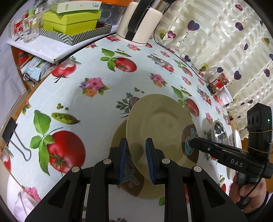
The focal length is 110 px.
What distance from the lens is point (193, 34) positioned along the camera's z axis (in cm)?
35.4

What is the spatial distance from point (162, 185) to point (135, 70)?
272 millimetres

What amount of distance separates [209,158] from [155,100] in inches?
9.97

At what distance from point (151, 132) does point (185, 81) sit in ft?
1.063

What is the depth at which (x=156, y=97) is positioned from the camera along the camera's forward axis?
171 millimetres

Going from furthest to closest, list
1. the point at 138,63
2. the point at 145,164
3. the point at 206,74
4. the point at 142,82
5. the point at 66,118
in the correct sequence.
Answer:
1. the point at 206,74
2. the point at 138,63
3. the point at 142,82
4. the point at 66,118
5. the point at 145,164

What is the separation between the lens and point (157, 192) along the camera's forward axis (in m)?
0.123

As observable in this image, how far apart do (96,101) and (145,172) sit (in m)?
0.145

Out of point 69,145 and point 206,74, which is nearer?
point 69,145

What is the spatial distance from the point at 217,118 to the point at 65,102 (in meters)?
0.533

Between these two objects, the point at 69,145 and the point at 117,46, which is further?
the point at 117,46

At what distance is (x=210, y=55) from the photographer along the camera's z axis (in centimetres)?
42.9

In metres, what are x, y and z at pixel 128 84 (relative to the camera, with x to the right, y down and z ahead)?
(-0.017, -0.070, 0.234)

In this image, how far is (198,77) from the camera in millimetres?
492

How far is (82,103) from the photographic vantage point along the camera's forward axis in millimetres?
171

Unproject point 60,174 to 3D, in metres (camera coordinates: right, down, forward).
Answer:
(-0.111, 0.088, 0.106)

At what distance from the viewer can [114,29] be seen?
38.4cm

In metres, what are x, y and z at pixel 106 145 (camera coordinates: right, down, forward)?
(-0.046, 0.048, 0.158)

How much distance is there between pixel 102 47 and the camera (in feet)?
0.875

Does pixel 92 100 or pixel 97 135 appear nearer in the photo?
pixel 97 135

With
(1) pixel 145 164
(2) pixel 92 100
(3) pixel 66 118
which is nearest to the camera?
(1) pixel 145 164

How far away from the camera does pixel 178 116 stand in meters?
0.185

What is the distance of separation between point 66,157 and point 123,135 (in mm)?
96
